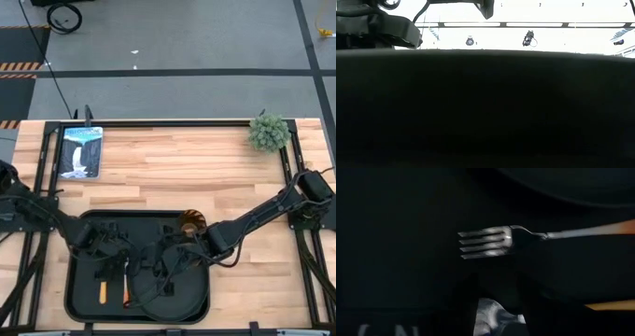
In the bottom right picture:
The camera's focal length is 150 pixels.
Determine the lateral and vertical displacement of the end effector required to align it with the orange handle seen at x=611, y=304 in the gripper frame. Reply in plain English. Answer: Adjust 10.0 cm to the right and 3.2 cm down.
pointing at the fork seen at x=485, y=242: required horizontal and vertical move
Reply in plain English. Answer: Jog 1.1 cm to the left and 2.3 cm up.
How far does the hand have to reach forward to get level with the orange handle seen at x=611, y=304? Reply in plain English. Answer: 1.2 cm forward.
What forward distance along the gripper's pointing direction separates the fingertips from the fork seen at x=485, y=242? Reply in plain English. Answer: The fork seen at x=485, y=242: 1.8 cm.
